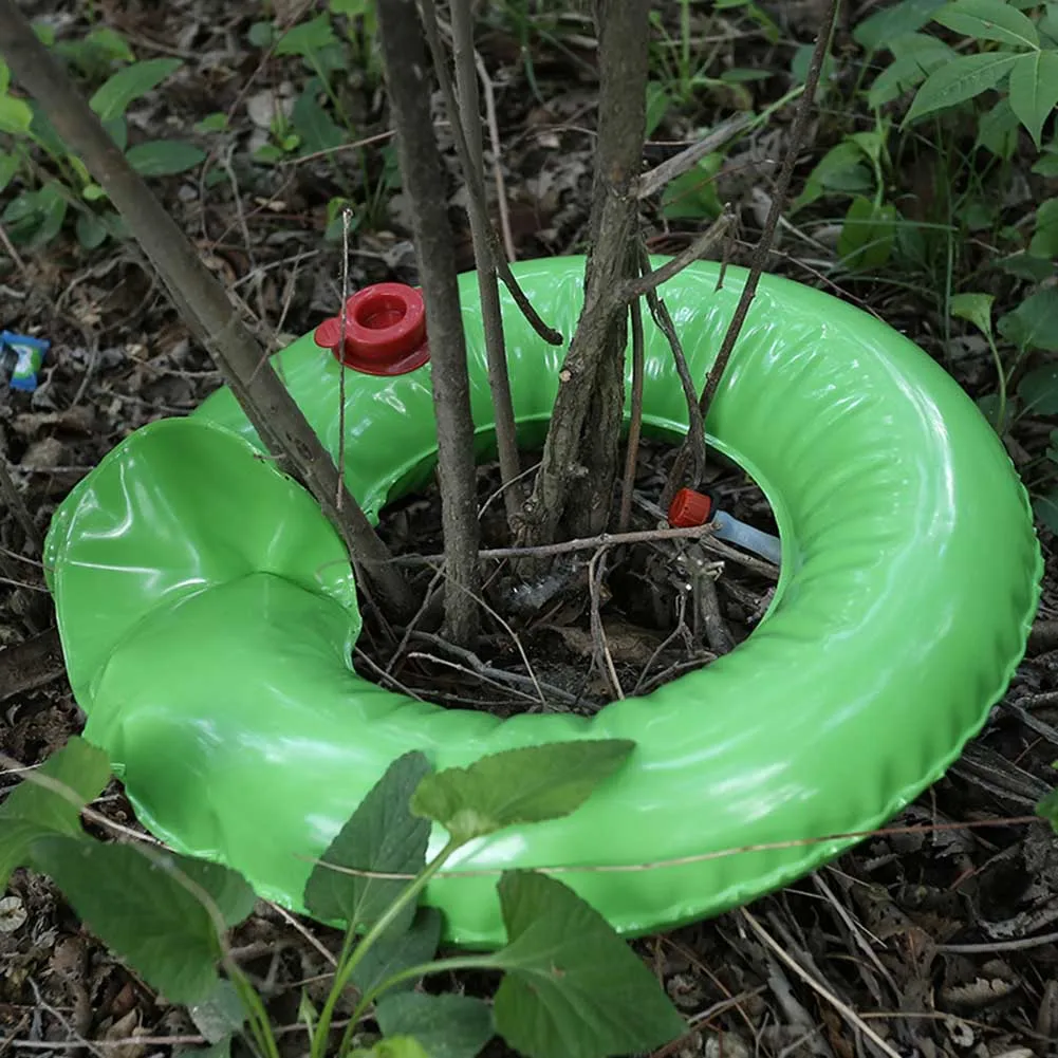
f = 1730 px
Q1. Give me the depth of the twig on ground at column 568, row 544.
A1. Roughly 1326 mm

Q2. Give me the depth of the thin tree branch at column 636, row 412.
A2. Roughly 1381 mm

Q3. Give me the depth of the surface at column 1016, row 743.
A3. Roughly 1437 mm

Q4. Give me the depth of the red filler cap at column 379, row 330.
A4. Roughly 1488 mm

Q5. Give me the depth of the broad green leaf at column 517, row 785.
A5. Roughly 1162 mm

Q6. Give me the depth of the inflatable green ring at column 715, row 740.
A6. Roughly 1223 mm

